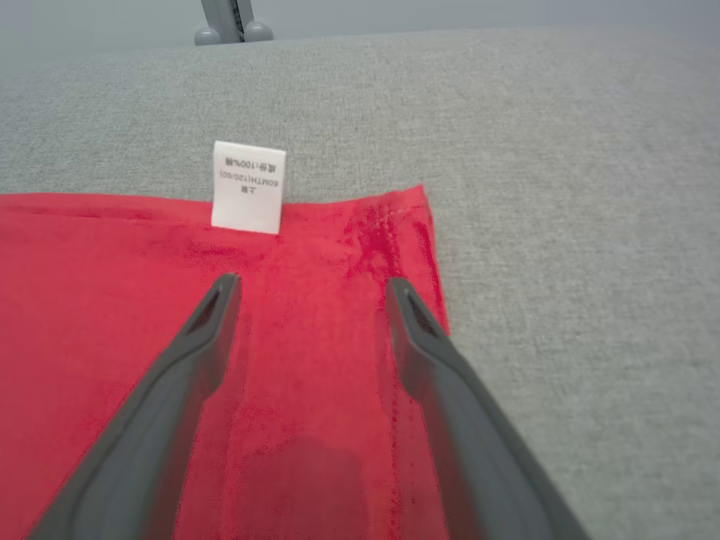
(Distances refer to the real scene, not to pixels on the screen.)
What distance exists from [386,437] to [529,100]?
7.05 inches

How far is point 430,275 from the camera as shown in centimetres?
12.9

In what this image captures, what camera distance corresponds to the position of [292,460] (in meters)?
0.100

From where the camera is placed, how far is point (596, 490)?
10.6cm

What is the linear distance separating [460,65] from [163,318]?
207mm

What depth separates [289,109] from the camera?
18.7 cm

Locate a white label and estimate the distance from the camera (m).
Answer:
(249, 188), 0.127 m

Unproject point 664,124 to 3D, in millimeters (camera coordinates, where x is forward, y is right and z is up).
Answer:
(189, 147, 70)

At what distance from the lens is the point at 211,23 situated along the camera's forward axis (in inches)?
18.28

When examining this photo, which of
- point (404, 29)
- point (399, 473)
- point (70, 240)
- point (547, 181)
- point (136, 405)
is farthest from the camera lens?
point (404, 29)

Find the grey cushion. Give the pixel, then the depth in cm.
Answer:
(589,226), 15.2 cm

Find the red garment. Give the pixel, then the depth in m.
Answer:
(12, 338), 0.112 m

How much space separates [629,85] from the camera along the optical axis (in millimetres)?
207

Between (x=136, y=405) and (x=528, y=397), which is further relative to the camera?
(x=528, y=397)

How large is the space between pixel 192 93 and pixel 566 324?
0.696 feet

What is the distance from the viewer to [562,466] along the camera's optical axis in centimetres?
10.8

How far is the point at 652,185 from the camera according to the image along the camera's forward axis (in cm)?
16.5

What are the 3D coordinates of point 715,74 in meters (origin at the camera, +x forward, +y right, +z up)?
(0.220, 0.203, 0.112)

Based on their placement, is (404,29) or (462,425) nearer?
(462,425)

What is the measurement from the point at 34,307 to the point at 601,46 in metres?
0.326
